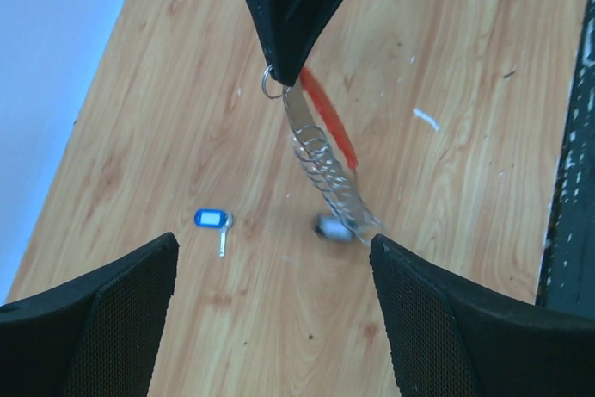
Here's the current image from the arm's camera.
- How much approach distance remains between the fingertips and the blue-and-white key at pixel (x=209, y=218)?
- 0.183 m
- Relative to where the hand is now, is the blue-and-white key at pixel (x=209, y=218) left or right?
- left
